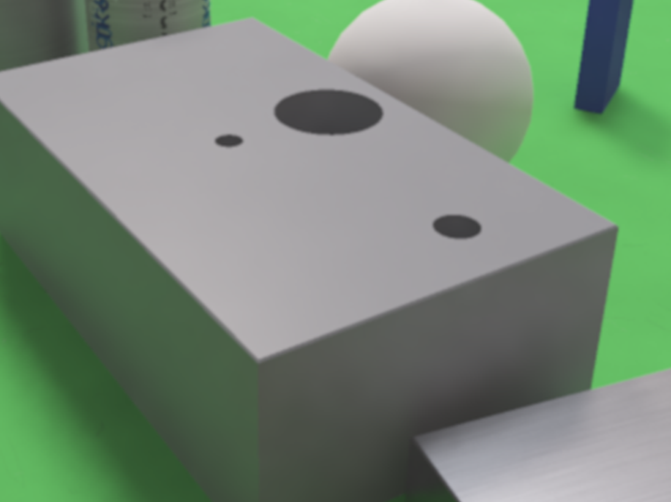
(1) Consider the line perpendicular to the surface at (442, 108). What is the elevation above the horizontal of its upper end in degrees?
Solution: 17
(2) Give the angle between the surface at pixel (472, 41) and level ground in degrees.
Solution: 37
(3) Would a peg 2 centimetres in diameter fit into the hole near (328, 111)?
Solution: yes
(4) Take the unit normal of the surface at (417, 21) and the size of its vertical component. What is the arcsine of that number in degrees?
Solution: 66
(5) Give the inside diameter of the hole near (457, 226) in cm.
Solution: 1
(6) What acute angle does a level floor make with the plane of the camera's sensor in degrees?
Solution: 58
